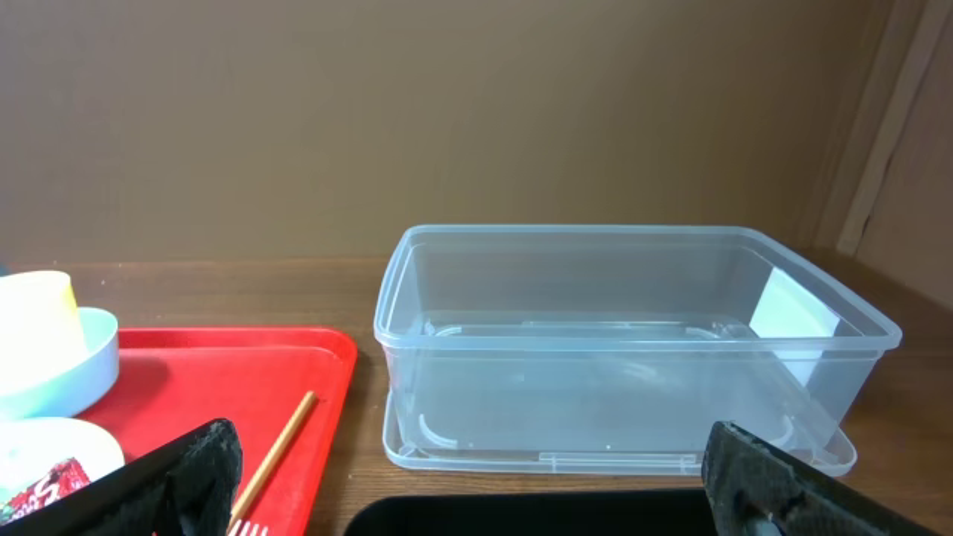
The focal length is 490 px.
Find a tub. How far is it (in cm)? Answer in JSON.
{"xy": [626, 343], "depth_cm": 27.2}
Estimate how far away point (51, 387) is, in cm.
33.7
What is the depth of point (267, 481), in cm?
30.8
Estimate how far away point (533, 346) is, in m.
0.27
